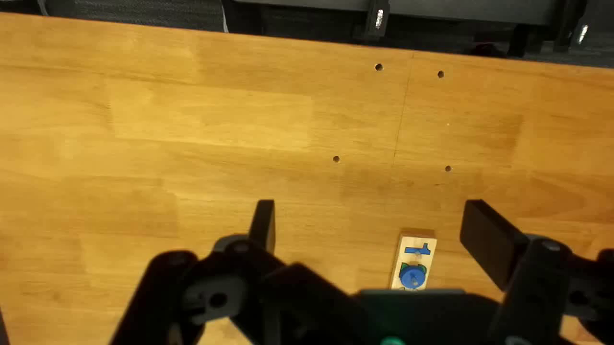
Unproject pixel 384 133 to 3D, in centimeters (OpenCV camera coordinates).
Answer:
(10.6, -5.5, 48.5)

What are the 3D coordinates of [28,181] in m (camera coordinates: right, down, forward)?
(-0.406, 0.011, 0.513)

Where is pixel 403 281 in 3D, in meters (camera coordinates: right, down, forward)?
(0.149, 0.168, 0.548)

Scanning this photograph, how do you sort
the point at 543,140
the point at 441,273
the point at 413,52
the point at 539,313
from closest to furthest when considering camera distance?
1. the point at 539,313
2. the point at 413,52
3. the point at 543,140
4. the point at 441,273

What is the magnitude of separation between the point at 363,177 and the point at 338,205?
0.057m

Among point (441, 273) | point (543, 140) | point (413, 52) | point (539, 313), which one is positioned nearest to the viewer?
point (539, 313)

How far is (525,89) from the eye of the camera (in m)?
0.464

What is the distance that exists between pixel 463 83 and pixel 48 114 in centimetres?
55.9

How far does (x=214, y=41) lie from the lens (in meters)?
0.447

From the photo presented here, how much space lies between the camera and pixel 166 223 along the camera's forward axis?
0.535 m

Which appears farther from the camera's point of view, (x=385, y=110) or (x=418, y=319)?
(x=385, y=110)

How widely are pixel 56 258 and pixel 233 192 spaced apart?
311 millimetres

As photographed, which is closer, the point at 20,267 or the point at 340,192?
the point at 340,192

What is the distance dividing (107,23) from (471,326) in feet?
1.679

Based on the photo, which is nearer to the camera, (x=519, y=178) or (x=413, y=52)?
(x=413, y=52)

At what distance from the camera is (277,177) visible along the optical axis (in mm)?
508

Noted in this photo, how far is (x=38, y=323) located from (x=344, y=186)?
22.65 inches

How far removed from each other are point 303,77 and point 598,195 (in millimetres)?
460

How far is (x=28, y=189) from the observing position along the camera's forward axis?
0.518m

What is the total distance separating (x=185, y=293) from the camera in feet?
0.307

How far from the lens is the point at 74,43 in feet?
1.473

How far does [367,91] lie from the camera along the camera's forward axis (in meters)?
0.466

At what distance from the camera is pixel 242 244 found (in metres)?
0.115
